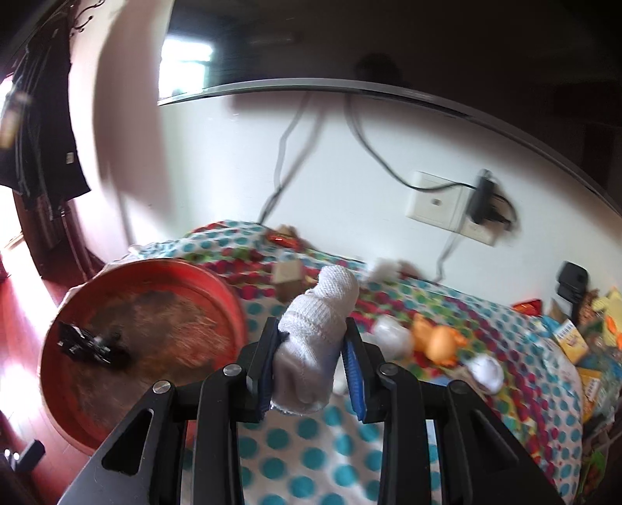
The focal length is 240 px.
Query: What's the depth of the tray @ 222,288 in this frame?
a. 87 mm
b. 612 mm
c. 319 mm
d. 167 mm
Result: c. 319 mm
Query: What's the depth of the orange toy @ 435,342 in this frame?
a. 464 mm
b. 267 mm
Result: b. 267 mm
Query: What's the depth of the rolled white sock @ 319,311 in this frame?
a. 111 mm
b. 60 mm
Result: a. 111 mm
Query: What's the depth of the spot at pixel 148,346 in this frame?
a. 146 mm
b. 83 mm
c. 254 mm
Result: c. 254 mm
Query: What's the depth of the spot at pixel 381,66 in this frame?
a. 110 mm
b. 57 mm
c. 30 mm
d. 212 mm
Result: d. 212 mm
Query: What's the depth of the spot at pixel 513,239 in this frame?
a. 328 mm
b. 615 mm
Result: a. 328 mm
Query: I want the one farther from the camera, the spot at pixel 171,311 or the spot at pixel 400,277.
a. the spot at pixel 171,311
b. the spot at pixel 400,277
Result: b. the spot at pixel 400,277
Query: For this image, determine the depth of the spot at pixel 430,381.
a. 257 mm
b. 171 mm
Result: a. 257 mm
